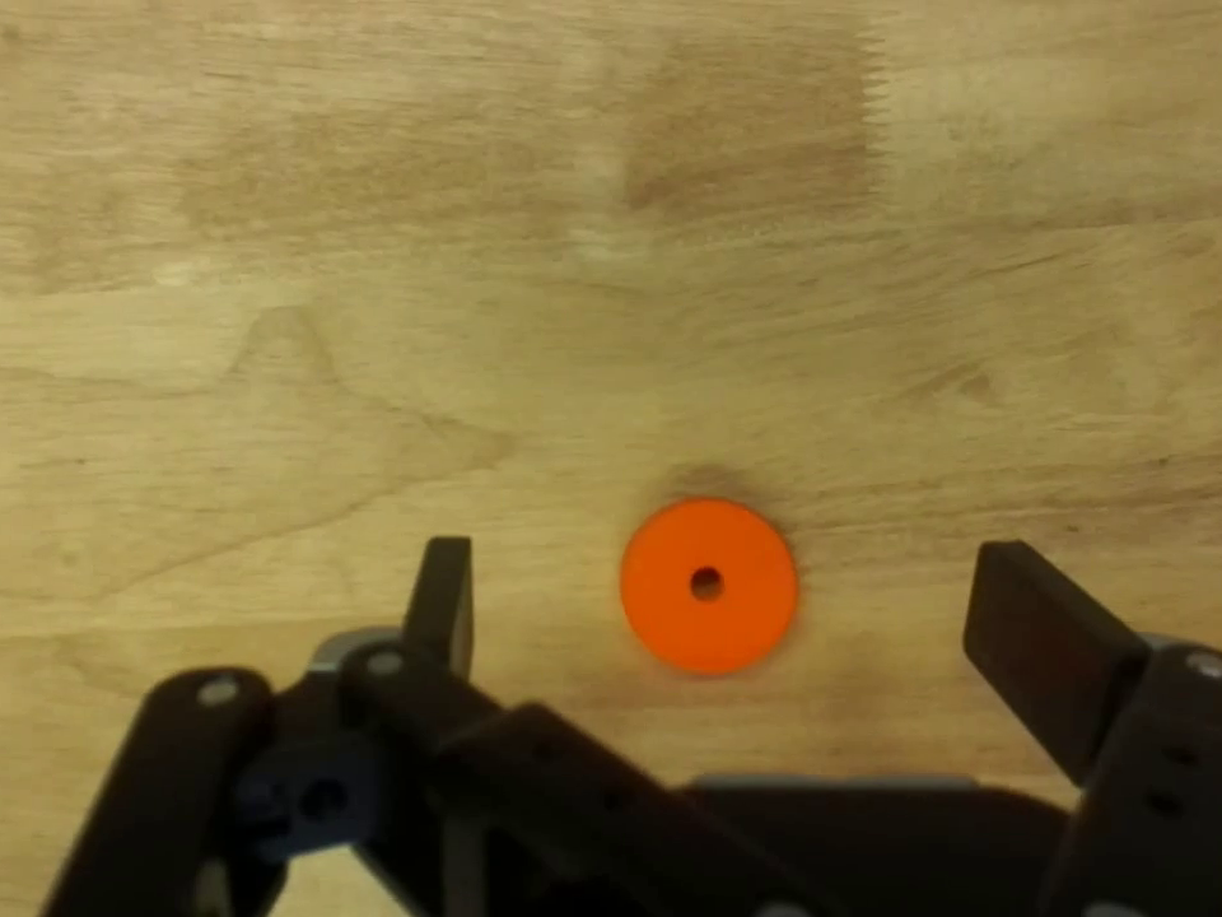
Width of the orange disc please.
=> about 3.9 cm
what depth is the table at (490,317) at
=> about 21.3 cm
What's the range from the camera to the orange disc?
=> about 20.1 cm
